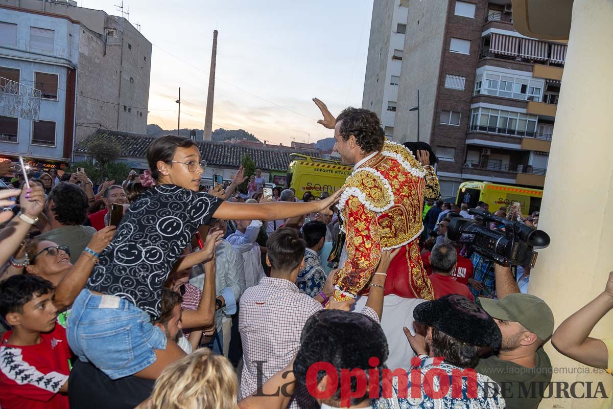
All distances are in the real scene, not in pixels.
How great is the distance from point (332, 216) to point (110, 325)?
6.23 meters

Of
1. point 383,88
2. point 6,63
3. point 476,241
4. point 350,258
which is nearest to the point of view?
point 350,258

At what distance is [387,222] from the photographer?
2.94m

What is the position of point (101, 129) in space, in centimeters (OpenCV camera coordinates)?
(-1505, -554, 3256)

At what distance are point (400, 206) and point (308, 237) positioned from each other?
2776 mm

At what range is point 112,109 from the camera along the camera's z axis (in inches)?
1359

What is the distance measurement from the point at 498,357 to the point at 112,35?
37376 millimetres

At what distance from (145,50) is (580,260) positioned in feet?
141

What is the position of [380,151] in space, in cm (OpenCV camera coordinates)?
(51, -37, 306)

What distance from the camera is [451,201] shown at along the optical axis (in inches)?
855

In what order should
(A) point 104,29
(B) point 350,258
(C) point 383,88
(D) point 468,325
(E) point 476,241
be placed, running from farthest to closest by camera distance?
(C) point 383,88 → (A) point 104,29 → (E) point 476,241 → (B) point 350,258 → (D) point 468,325

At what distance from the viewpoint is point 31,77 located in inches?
1064

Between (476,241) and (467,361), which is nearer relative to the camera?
(467,361)

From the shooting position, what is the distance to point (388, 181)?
114 inches

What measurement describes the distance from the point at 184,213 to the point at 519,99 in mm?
33128

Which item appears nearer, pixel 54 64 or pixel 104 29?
pixel 54 64

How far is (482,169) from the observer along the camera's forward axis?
1244 inches

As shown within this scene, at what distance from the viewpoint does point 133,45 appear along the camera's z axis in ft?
120

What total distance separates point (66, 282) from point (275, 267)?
133 cm

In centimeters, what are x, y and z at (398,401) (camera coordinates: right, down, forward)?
(41, 88, 197)

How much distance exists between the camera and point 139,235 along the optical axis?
2.25 meters

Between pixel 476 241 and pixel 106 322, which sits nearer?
pixel 106 322

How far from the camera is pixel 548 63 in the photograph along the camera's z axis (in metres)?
31.0
